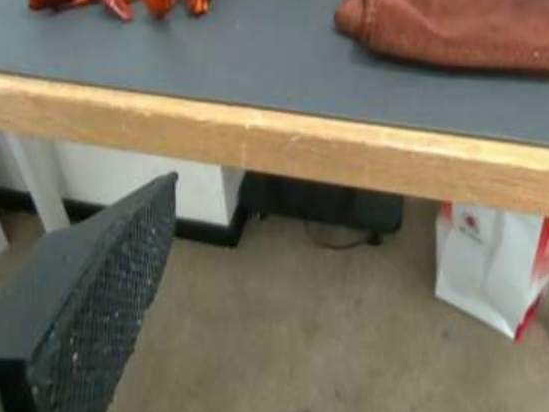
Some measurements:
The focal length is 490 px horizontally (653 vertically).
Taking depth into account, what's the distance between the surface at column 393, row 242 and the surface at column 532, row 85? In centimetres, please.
99.4 cm
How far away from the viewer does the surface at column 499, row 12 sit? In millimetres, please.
262 mm
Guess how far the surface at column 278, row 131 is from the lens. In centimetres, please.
24.0 cm
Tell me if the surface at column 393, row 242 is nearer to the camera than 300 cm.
yes
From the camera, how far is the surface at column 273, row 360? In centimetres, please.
106.4 cm
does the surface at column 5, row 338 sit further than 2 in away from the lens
yes
